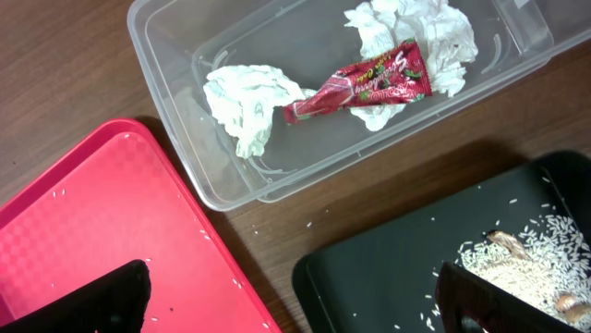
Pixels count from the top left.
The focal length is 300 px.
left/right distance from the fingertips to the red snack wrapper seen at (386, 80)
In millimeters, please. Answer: 83 millimeters right
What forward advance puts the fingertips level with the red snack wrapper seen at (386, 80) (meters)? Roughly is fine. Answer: 0.21 meters
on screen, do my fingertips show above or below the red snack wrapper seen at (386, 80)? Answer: below
